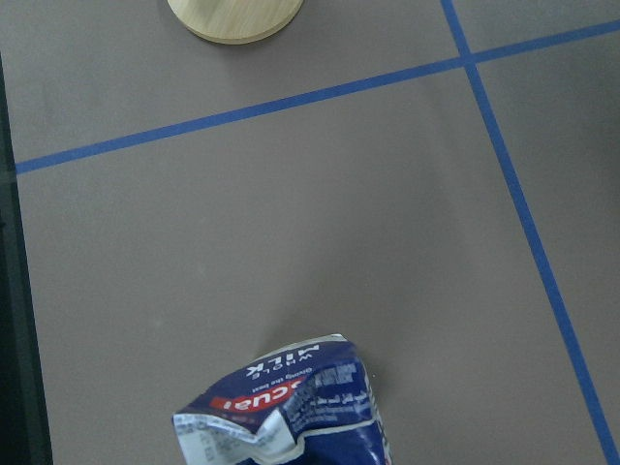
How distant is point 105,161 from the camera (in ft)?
1.229

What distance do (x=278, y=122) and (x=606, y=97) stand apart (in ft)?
0.923

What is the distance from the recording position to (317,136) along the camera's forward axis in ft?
1.240

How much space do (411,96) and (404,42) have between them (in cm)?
5.2

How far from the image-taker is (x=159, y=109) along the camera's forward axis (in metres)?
0.384

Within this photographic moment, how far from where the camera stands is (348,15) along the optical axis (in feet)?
1.317

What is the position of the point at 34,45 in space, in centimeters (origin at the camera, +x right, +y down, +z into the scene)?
(-24.5, -16.9, 39.8)

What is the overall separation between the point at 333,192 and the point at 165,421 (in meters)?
0.217

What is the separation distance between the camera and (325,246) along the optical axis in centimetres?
35.9

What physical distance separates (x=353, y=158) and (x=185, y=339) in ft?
0.644

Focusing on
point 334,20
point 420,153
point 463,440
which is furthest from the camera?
point 334,20

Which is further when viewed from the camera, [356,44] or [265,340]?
[356,44]

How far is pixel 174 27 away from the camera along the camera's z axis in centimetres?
40.0

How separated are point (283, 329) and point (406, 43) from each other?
268 millimetres

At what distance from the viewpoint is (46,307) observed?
13.77 inches

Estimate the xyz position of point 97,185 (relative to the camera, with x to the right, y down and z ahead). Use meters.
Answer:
(-0.175, -0.041, 0.370)

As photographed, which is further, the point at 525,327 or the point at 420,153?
the point at 420,153

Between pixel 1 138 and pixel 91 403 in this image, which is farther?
pixel 1 138

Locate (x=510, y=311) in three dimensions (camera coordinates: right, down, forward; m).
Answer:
(0.154, 0.059, 0.347)

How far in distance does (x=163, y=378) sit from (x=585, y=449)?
315mm

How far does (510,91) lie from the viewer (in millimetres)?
385

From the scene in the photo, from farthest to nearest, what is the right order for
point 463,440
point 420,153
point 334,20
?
1. point 334,20
2. point 420,153
3. point 463,440

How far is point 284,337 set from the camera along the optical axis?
34.4 cm
